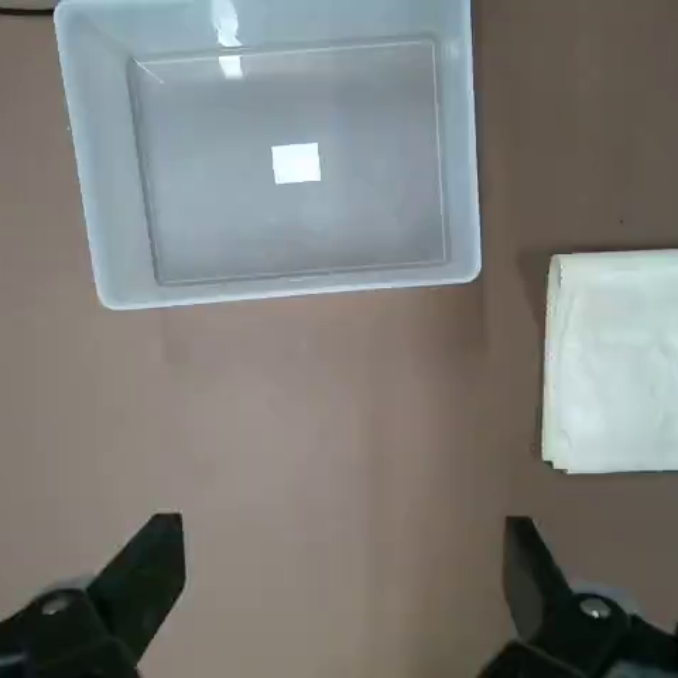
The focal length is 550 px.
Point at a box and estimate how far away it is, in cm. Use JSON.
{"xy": [281, 287], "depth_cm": 48.5}
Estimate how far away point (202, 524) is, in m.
0.592
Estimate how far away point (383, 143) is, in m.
0.538
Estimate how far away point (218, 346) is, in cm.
56.4
